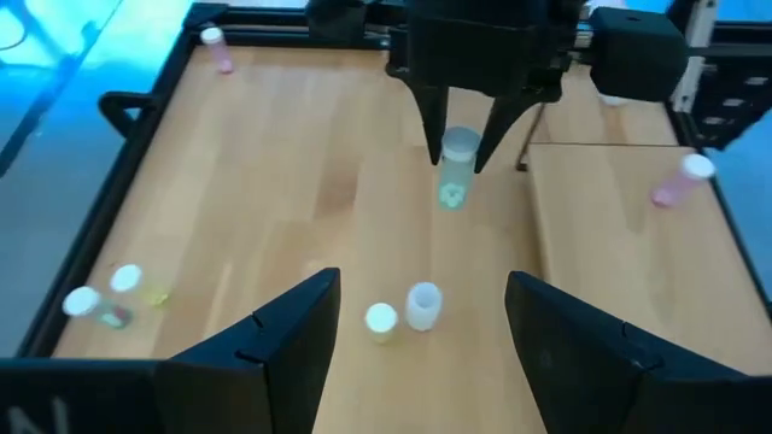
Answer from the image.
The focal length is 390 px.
Please estimate the fingertips' distance from the pink bottle at 697,169. (Unit: meters) Roughly is fine. Tell me briefly.
=> Distance from the claw tips to the pink bottle at 697,169 is estimated at 0.39 metres.
